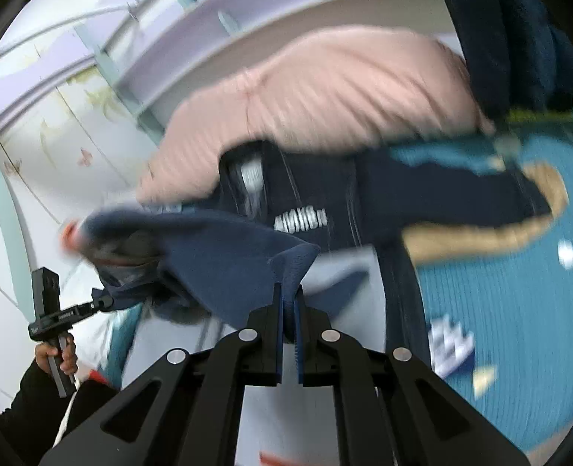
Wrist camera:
viewer distance to the spot at (469, 194)	23.8 cm
viewer distance to the spot at (405, 273)	23.6 cm
viewer distance to the spot at (314, 184)	42.4 cm
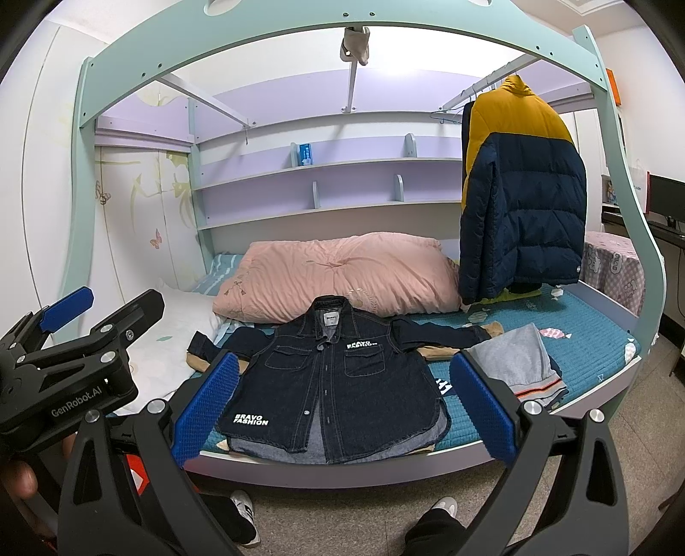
viewer distance to the spot at (418, 385)	60.6 cm
viewer distance to the spot at (135, 210)	85.6 cm
viewer distance to the spot at (424, 125)	132.2 cm
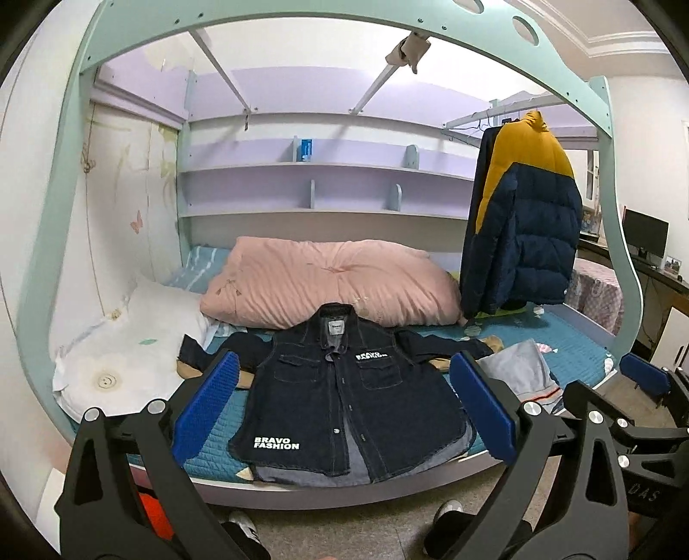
viewer distance to the spot at (403, 69)	118.8 cm
viewer distance to the spot at (131, 172)	71.7 cm
viewer distance to the spot at (358, 73)	115.0 cm
